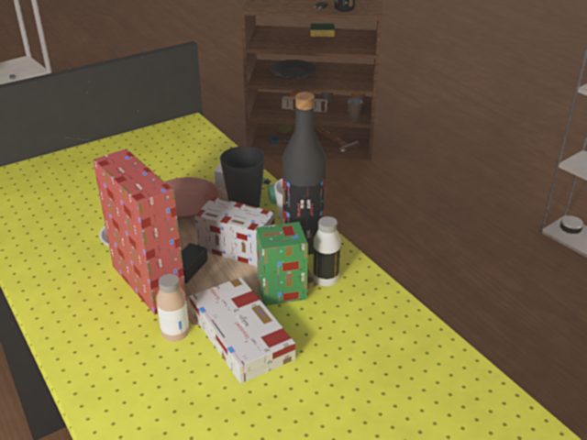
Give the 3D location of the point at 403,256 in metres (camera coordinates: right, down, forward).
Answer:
(0.417, 0.138, 2.706)

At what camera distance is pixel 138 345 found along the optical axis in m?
1.121

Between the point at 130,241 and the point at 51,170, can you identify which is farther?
the point at 51,170

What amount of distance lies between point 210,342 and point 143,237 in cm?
19.8

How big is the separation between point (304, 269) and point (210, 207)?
0.770ft

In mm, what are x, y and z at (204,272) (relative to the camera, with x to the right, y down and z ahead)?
(-157, 94, 1264)

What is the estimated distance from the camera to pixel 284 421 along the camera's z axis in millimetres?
1001

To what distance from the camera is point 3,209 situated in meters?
1.426

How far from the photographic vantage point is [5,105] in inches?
58.99

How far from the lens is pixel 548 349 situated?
2310 millimetres

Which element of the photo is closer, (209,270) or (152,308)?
(152,308)

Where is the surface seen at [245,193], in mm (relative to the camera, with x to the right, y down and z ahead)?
(-93, -51, 1379)

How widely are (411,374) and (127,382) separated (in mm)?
424

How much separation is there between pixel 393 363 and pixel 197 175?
651mm

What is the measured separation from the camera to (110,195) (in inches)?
44.79

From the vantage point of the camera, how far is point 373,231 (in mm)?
2835

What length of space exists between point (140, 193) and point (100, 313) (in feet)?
0.801

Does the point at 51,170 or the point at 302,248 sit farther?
the point at 51,170

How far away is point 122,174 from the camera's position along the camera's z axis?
1108mm

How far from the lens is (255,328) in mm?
1096

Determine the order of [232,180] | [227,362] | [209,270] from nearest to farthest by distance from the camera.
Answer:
[227,362], [209,270], [232,180]

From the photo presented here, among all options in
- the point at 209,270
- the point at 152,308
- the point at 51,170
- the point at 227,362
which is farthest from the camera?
the point at 51,170

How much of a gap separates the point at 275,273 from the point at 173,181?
1.368 feet
